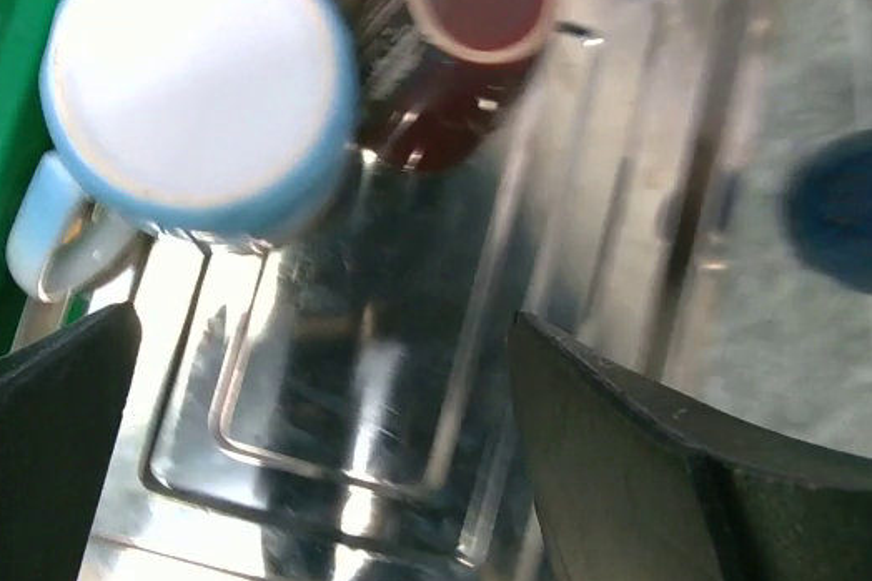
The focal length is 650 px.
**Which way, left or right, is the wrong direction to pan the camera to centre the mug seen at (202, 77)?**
right

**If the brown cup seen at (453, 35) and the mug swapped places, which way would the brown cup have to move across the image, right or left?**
left

